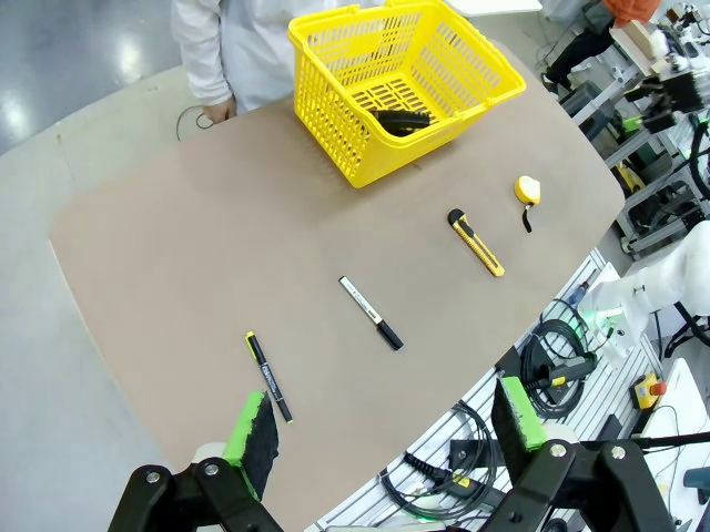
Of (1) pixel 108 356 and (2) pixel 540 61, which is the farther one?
(2) pixel 540 61

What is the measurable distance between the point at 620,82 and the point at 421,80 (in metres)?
1.69

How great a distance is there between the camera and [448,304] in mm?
643

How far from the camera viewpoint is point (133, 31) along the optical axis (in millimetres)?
1690

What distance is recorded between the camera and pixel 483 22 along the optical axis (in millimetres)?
2650

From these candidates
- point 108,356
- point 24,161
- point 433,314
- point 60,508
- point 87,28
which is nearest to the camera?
point 108,356

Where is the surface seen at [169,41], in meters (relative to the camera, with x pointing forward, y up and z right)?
(1.726, 1.214, -0.976)

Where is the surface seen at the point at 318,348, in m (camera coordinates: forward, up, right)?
(0.559, -0.110, -0.049)

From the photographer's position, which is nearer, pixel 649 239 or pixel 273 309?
pixel 273 309

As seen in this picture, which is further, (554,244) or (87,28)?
(87,28)

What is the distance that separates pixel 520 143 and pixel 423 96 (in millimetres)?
257

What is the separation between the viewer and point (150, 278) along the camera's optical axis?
517 millimetres

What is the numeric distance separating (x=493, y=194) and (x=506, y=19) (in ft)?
10.05

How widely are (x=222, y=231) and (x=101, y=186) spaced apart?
8.47 inches

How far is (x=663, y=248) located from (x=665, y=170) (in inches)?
21.17

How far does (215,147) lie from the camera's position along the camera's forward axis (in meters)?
0.61

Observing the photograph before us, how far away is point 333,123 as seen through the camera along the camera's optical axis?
1.850ft

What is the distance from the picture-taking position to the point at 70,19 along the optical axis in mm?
1601

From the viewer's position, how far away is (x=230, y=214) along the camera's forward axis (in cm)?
58.1

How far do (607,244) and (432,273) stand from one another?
2.10 m

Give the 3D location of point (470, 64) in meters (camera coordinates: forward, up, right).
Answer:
(0.661, 0.385, 0.218)

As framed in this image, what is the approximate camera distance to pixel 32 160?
130.0 centimetres

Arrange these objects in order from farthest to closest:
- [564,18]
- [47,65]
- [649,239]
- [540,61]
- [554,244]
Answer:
1. [564,18]
2. [540,61]
3. [649,239]
4. [47,65]
5. [554,244]
